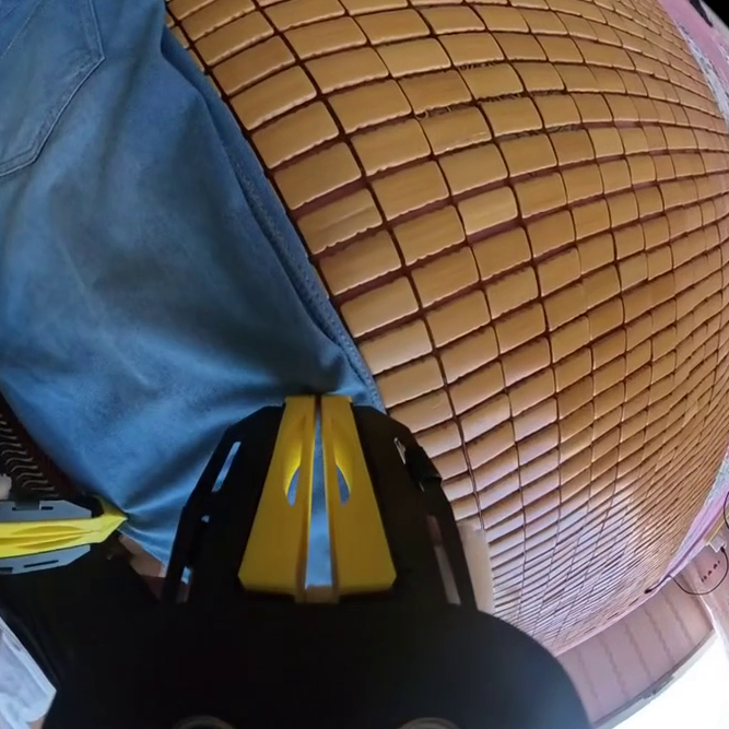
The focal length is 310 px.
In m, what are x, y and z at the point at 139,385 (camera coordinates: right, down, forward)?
(-0.131, 0.010, 0.148)

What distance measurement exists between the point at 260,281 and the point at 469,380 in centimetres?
13.3

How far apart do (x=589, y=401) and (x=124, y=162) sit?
1.121 feet

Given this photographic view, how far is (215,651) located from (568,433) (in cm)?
26.7

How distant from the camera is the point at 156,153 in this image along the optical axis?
0.11m

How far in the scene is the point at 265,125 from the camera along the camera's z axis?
0.12 meters

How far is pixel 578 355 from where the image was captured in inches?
7.80

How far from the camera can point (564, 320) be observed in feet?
0.61

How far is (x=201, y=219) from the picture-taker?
12.3 centimetres

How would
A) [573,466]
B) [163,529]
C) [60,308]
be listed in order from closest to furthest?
[60,308] < [163,529] < [573,466]

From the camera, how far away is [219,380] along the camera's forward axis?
0.496 feet

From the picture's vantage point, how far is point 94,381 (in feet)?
0.47

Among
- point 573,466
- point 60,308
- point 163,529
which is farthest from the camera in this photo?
point 573,466

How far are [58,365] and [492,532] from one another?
1.185 ft

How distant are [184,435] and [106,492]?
0.353 ft

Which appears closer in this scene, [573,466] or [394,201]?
[394,201]

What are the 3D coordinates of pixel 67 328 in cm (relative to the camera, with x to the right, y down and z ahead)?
(-17.1, -2.7, 12.5)

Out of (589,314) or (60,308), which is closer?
(60,308)

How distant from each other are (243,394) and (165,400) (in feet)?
0.16

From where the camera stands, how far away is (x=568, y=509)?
9.92 inches

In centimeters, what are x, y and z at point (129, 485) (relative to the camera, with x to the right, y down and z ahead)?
(-17.2, 8.7, 17.1)

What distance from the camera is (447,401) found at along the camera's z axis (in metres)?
0.19

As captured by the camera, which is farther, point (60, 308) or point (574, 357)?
point (574, 357)
